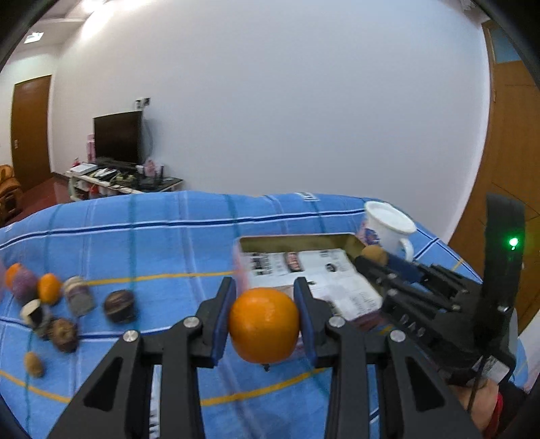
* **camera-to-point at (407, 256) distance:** 25.5 centimetres
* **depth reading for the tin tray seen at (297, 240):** 29.5 centimetres
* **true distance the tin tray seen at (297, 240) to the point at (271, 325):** 21.5 centimetres
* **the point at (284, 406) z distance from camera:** 13.1 centimetres
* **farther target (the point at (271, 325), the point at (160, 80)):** the point at (160, 80)
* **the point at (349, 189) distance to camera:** 115.9 centimetres
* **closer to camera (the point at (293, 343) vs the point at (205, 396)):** the point at (293, 343)
